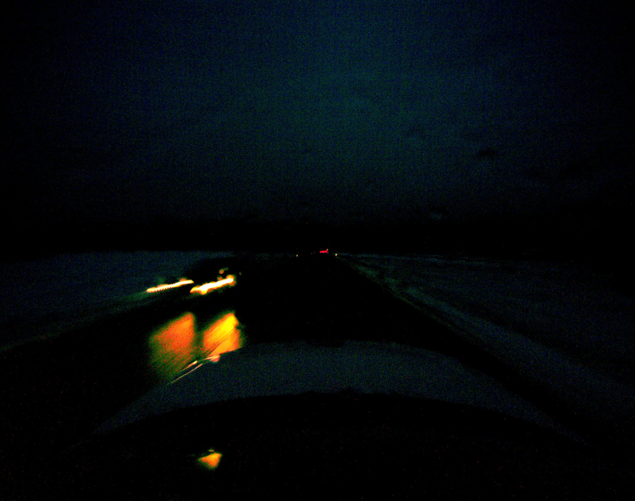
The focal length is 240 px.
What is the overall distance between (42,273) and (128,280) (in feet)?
24.6

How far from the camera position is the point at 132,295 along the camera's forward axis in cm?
1011

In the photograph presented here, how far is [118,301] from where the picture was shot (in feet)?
29.7

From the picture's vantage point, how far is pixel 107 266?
20.5 meters

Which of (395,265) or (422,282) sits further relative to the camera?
(395,265)

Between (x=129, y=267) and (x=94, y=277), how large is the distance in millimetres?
7451

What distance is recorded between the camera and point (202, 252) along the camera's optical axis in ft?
26.3

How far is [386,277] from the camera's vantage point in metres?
14.3

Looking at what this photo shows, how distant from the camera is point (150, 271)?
16.0 meters

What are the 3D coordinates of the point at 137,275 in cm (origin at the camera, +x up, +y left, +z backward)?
(-156, 1115, -1436)

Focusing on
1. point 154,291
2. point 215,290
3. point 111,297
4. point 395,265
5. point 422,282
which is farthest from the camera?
point 395,265

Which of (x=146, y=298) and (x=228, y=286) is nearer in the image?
(x=228, y=286)

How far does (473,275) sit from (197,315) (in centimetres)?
2466

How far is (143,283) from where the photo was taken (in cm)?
1219

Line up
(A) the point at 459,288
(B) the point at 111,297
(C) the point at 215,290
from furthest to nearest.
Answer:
(A) the point at 459,288, (B) the point at 111,297, (C) the point at 215,290

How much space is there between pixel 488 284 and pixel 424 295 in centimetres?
1098

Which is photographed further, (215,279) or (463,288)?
(463,288)

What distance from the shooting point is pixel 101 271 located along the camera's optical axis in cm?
1635

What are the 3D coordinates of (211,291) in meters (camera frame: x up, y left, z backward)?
(-1.39, 3.69, -7.93)

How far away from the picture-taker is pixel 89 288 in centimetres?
1023

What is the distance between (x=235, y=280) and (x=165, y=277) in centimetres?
901

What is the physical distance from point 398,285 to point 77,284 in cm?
1472

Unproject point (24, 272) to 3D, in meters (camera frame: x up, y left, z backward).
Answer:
(-1.45, 18.60, -14.88)
